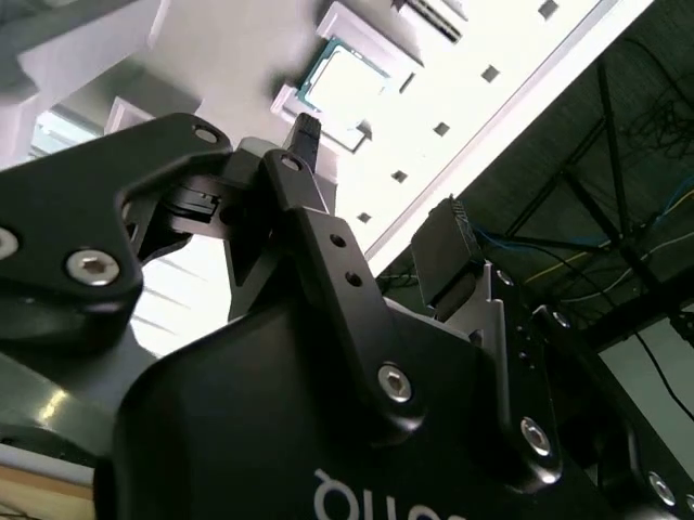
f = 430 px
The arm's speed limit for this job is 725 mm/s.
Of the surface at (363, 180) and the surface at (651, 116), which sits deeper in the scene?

the surface at (651, 116)

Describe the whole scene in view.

A black robotic gripper with silvery screws fills much of the foreground, above a pale work surface. Beyond it, a square chip with a green edge sits in a light holder near a white panel with a row of small square holes. On the right, a dark area contains a black frame and loose cables in blue, yellow and other colours.

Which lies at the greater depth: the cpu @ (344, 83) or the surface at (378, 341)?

the cpu @ (344, 83)

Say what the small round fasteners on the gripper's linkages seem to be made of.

They seem to be made of shiny, silvery metal.

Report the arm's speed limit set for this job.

The arm's speed limit is 725 mm/s.

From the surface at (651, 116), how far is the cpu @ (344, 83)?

121.6cm

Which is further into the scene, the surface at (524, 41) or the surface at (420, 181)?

the surface at (420, 181)

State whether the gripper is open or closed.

It looks open.

